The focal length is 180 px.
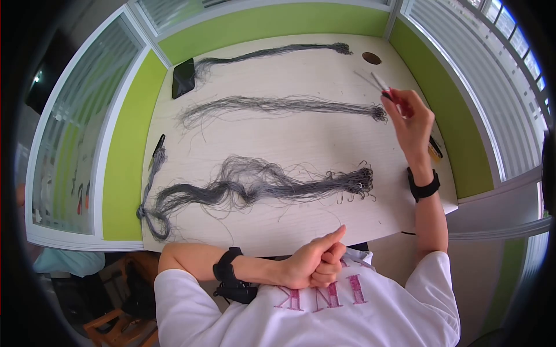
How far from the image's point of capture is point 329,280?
0.21 m

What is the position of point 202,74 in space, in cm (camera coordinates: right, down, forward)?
(-24.4, -28.3, 42.4)

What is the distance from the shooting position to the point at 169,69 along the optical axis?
17.67 inches

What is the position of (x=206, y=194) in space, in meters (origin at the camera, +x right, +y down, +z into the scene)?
(-0.160, 0.049, 0.331)

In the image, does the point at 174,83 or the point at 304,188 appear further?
the point at 174,83

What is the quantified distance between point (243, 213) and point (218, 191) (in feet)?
0.21

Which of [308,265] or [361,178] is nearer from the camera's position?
[308,265]

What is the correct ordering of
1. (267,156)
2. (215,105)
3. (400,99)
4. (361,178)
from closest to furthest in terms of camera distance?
(400,99), (361,178), (267,156), (215,105)

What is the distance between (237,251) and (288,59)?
46.9 centimetres

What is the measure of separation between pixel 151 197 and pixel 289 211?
1.080 ft

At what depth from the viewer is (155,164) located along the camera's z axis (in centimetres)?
34.8

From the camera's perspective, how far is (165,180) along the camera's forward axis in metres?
0.35

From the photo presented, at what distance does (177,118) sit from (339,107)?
0.40 m

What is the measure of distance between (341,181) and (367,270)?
165 millimetres

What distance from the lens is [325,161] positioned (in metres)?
0.33

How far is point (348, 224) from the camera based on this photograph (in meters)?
0.30

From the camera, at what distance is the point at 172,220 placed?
0.32 metres

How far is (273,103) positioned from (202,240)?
12.94 inches

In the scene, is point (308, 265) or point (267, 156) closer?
point (308, 265)

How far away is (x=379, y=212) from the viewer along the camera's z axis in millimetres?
303

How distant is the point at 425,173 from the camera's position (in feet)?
0.72

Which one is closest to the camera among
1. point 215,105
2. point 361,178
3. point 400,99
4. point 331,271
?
point 331,271

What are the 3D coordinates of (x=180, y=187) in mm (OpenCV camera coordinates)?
(-230, 37, 338)
